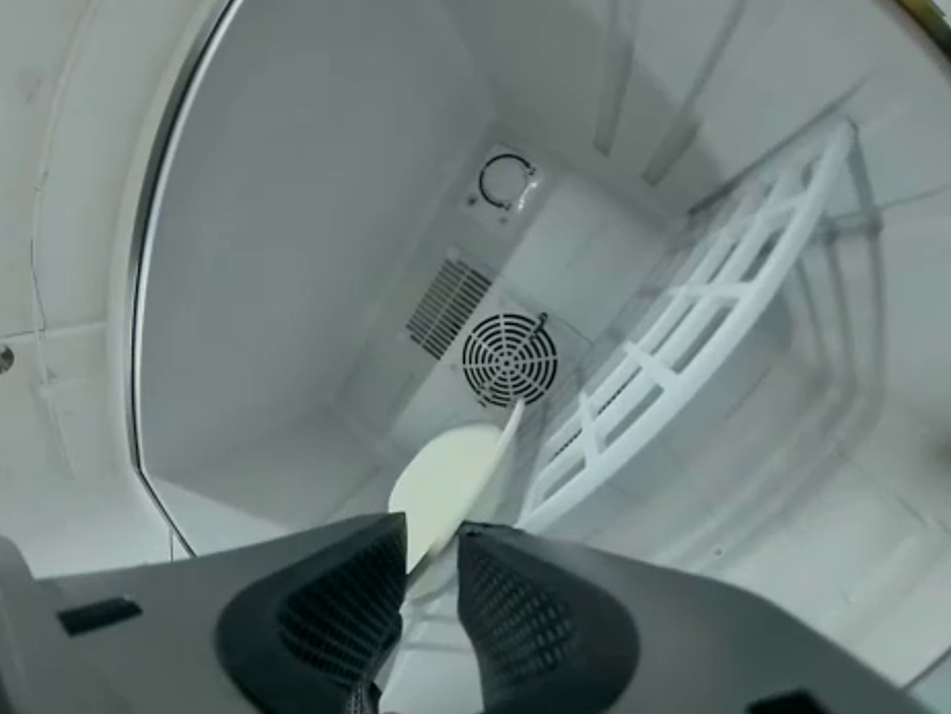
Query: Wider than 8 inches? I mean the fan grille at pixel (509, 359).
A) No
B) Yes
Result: A
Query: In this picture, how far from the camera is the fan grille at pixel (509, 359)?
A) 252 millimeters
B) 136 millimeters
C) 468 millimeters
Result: A
